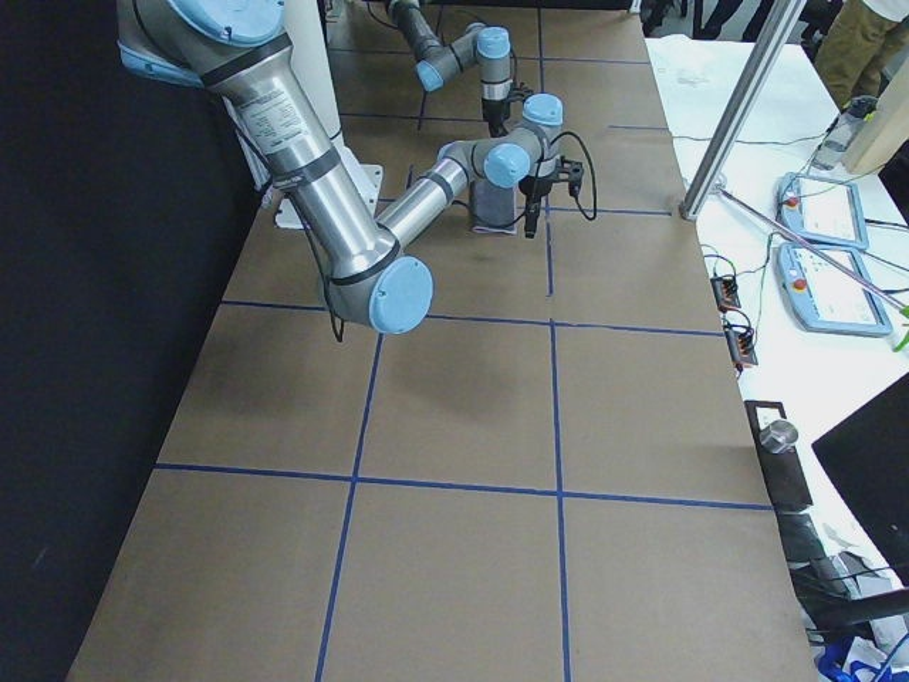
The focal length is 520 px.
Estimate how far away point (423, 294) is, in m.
0.797
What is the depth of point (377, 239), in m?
0.747
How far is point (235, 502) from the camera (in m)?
0.999
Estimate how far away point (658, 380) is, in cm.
115.2
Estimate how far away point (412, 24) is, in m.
1.430
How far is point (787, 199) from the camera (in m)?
1.602
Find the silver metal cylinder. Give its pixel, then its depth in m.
(779, 436), 1.087 m
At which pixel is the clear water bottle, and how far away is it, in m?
(831, 154), 1.626 m
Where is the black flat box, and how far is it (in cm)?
(783, 475), 106.5 cm
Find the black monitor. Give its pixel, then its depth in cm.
(867, 453), 88.1 cm
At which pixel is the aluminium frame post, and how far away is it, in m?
(747, 93), 1.129 m
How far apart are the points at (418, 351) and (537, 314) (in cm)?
30.2
